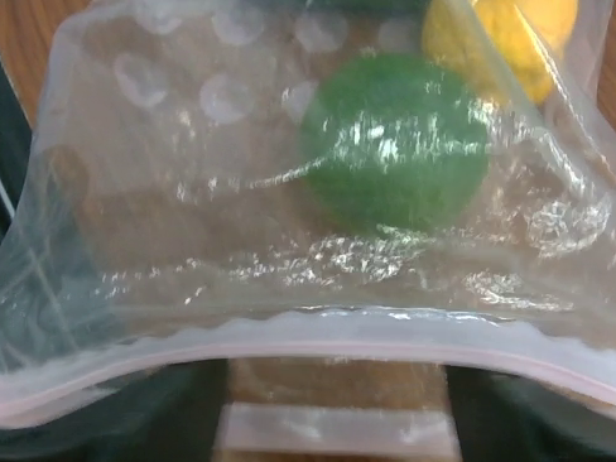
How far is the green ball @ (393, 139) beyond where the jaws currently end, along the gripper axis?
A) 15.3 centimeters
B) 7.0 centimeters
B

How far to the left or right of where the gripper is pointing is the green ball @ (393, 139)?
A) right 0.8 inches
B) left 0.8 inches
A

